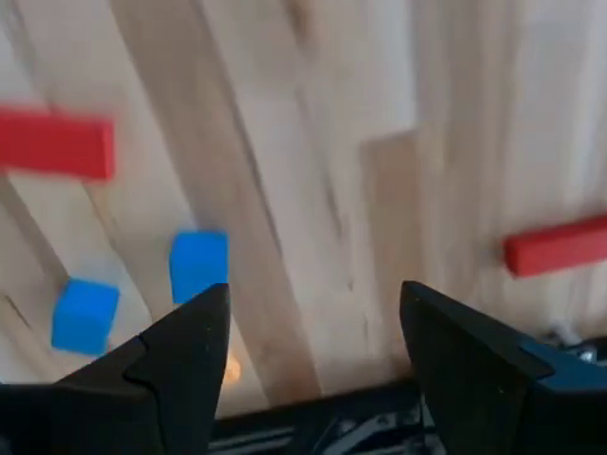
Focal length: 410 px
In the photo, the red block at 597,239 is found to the right of the gripper.
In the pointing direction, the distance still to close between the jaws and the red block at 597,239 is 138 mm.
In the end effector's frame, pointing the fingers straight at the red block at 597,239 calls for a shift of 185 mm to the right and 39 mm down.
